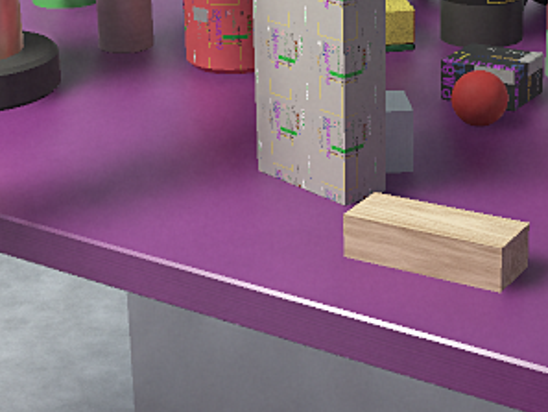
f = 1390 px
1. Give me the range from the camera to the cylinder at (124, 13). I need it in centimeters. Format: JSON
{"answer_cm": 126.2}
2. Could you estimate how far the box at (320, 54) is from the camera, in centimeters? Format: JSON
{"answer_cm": 90.4}
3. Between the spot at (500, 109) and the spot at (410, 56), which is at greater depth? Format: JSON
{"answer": "spot at (410, 56)"}
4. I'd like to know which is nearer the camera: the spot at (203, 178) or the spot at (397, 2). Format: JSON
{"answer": "spot at (203, 178)"}
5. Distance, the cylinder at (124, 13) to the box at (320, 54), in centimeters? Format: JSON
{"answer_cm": 40.2}
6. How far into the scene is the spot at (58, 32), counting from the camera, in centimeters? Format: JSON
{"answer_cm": 135.2}
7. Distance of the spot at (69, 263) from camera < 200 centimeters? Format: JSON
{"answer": true}
